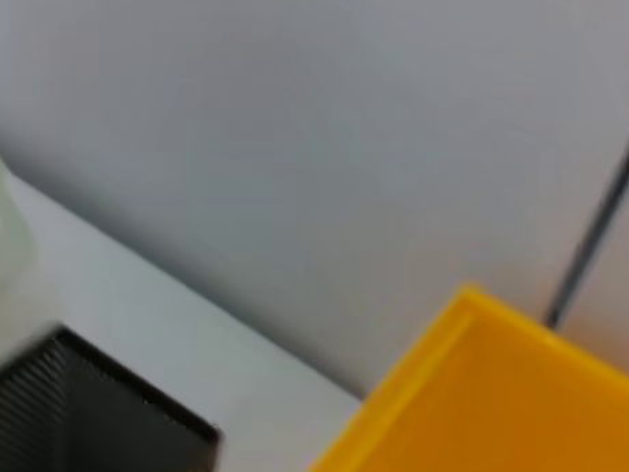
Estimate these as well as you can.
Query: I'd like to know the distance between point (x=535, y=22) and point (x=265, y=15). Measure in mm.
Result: They're about 128 mm apart.
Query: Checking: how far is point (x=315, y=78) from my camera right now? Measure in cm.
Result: Looks like 37.9 cm.
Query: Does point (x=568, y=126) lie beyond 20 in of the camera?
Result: No.
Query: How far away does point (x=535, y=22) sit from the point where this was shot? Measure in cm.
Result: The camera is 30.8 cm from point (x=535, y=22).
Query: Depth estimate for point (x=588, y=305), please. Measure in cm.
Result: About 35.4 cm from the camera.
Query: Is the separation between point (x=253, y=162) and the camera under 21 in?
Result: Yes.
